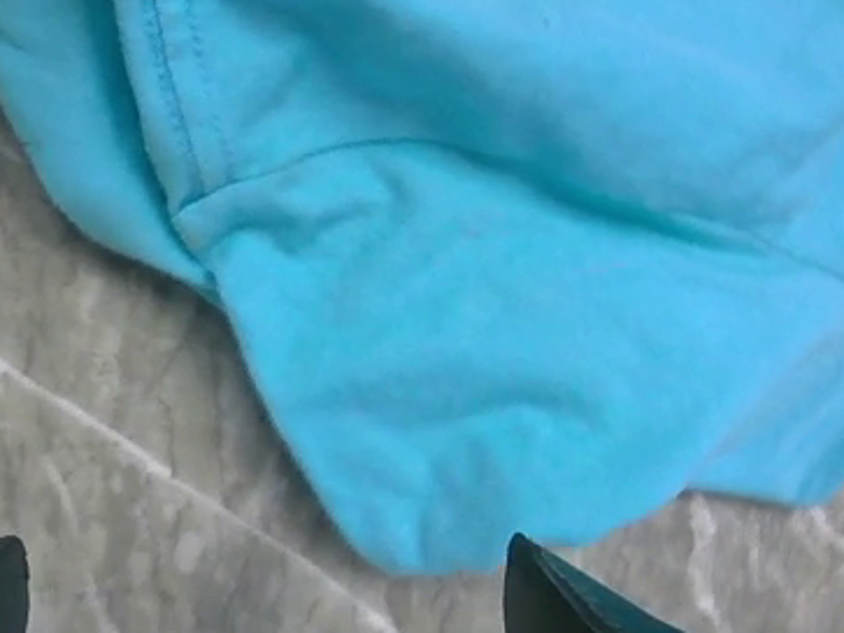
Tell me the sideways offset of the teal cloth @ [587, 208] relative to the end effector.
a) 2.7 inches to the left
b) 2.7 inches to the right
b
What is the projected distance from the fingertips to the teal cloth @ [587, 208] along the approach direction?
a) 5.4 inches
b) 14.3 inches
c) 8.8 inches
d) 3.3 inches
d
